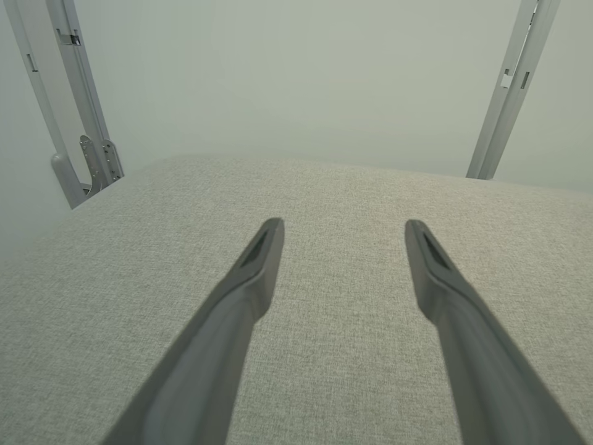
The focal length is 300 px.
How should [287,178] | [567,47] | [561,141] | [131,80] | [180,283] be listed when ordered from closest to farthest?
[180,283] → [287,178] → [567,47] → [561,141] → [131,80]

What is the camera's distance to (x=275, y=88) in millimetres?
704

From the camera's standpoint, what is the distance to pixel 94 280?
26.3cm

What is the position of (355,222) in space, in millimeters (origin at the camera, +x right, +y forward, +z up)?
(63, 315, 0)

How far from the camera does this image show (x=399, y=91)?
2.135 feet

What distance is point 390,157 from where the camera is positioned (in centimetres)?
74.0

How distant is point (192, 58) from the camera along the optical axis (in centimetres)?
70.6

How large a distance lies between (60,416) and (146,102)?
2.552 feet

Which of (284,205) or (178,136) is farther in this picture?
(178,136)

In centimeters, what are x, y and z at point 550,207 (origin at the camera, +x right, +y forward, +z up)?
(32.9, 35.2, 1.8)

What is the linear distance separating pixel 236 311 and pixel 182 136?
84.1 cm

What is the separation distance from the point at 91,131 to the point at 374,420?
975 millimetres

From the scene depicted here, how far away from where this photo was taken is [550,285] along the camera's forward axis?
238 millimetres

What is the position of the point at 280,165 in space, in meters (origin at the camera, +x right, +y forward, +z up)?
(-0.023, 0.456, 0.085)

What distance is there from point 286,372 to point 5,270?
0.900 feet

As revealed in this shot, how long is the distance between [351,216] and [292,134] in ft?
1.608

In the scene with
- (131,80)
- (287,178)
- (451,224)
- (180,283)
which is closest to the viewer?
(180,283)

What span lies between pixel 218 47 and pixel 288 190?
495 millimetres

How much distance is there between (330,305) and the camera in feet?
0.760

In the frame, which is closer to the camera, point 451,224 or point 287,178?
point 451,224

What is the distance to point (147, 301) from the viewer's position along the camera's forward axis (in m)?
0.242

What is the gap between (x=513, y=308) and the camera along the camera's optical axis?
0.222m

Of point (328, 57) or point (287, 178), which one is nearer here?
point (287, 178)
